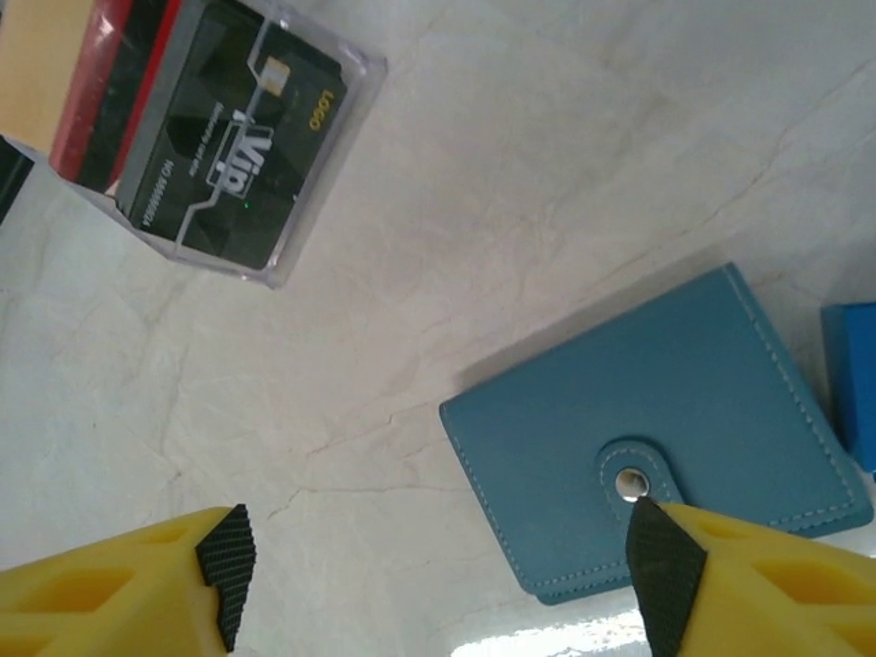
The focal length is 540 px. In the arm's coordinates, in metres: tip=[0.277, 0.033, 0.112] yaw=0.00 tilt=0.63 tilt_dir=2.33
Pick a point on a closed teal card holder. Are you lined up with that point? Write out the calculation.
Closed teal card holder: at (657, 438)
Going straight down, the gripper lands at: (562, 435)
Gap right in the picture ≈ 0.029 m
Gap up in the picture ≈ 0.001 m
Picture right, in the arm's axes = (cos(yaw), sin(yaw)) = (cos(0.00), sin(0.00)) = (1.000, 0.000)
Picture up, in the arm's axes = (-sin(yaw), cos(yaw)) = (0.000, 1.000)
Move = gap right × picture right + gap up × picture up = 0.029 × (1.000, 0.000) + 0.001 × (0.000, 1.000) = (0.029, 0.001) m
New position = tip + move = (0.277, 0.033) + (0.029, 0.001) = (0.306, 0.034) m
Distance to move = √(0.029² + 0.001²) = 0.029 m
Lined up (within 0.02 m)? 0.029 ≥ 0.02, so no
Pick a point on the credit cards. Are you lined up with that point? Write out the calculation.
Credit cards: at (219, 123)
Going straight down, the gripper lands at: (562, 435)
Gap right in the picture ≈ -0.118 m
Gap up in the picture ≈ 0.111 m
Picture right, in the arm's axes = (cos(yaw), sin(yaw)) = (cos(0.00), sin(0.00)) = (1.000, 0.000)
Picture up, in the arm's axes = (-sin(yaw), cos(yaw)) = (0.000, 1.000)
Move = gap right × picture right + gap up × picture up = -0.118 × (1.000, 0.000) + 0.111 × (0.000, 1.000) = (-0.118, 0.111) m
New position = tip + move = (0.277, 0.033) + (-0.118, 0.111) = (0.159, 0.144) m
Distance to move = √((-0.118)² + 0.111²) = 0.162 m
Lined up (within 0.02 m)? 0.162 ≥ 0.02, so no
